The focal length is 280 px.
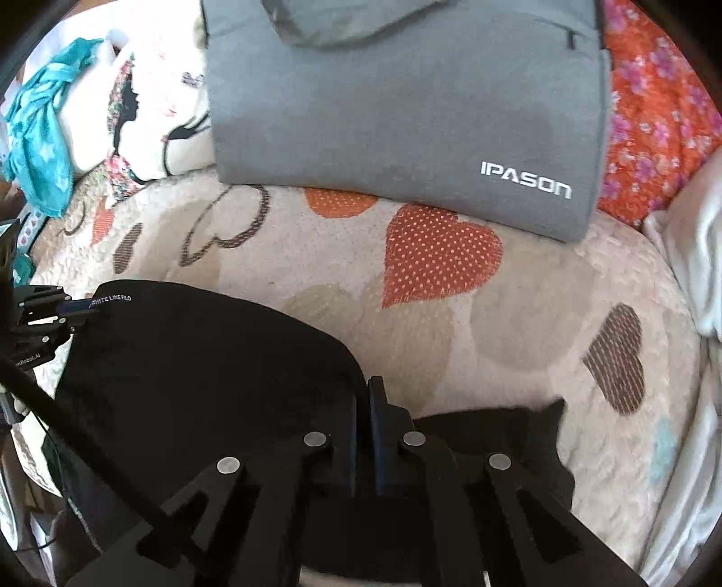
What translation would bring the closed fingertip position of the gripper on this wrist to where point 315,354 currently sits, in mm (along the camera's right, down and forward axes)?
(-25, -11, 25)

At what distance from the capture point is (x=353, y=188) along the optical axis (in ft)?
0.724

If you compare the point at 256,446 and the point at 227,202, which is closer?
the point at 256,446

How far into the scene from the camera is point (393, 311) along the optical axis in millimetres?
177

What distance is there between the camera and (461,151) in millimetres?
168

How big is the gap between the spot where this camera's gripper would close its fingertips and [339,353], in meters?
0.027

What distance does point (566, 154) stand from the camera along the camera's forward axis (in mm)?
131

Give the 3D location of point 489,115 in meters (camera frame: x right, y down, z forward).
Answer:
(0.093, -0.137, 0.144)

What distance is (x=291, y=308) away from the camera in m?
0.191

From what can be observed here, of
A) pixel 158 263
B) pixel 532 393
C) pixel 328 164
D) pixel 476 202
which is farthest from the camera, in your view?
pixel 158 263

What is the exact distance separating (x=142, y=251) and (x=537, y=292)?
425 millimetres

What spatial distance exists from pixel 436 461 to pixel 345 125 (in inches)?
9.04

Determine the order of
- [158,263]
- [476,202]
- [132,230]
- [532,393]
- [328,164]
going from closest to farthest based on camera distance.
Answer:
[532,393] < [476,202] < [328,164] < [158,263] < [132,230]

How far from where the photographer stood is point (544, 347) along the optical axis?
147 millimetres

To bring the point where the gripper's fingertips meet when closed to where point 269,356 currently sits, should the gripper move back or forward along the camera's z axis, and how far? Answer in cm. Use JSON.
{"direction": "forward", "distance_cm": 2.9}

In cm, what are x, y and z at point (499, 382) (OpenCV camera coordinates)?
(8.5, 4.3, 14.6)

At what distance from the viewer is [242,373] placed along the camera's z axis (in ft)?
0.516

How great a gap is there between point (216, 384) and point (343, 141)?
20.6cm

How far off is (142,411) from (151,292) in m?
0.095

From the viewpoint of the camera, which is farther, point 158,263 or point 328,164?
point 158,263

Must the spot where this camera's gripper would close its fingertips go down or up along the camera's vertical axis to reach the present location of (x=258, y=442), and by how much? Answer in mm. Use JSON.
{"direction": "down", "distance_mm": 41}

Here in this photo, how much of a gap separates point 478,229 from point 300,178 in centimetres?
16.3

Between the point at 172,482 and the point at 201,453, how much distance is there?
3.8cm

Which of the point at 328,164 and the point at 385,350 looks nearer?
the point at 385,350

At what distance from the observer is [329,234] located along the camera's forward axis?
0.697 ft

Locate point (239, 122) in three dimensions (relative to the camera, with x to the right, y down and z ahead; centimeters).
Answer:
(-12.0, -19.1, 21.6)

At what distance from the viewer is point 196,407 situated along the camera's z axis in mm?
153
